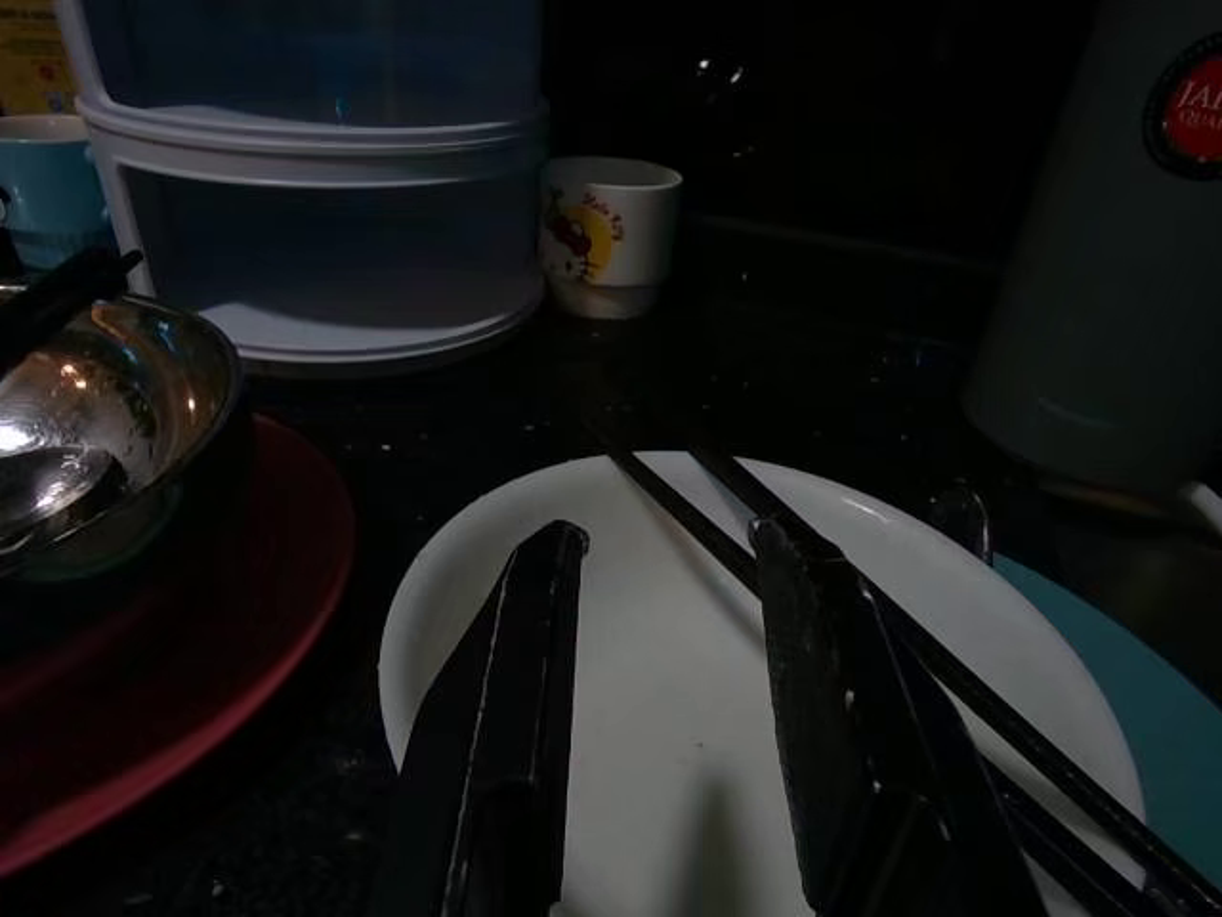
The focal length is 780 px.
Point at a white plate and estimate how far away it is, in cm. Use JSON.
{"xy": [669, 690], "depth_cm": 20.3}
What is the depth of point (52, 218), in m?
0.41
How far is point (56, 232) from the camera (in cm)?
41.3
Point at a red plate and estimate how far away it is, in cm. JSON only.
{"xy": [174, 669], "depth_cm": 19.6}
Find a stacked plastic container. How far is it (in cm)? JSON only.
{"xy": [316, 172], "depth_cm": 32.9}
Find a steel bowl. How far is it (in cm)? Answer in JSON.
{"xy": [96, 430], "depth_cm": 23.5}
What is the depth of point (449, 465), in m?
0.32
